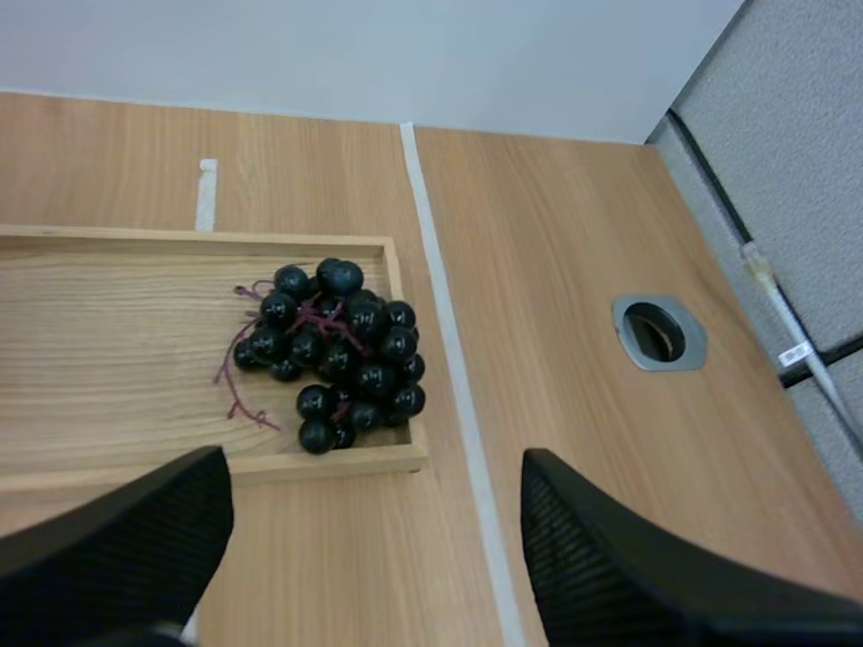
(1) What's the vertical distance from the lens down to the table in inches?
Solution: 12.1 inches.
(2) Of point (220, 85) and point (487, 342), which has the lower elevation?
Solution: Point (487, 342).
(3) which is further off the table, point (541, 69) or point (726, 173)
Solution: Point (541, 69).
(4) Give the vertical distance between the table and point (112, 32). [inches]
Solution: 2.3 inches.
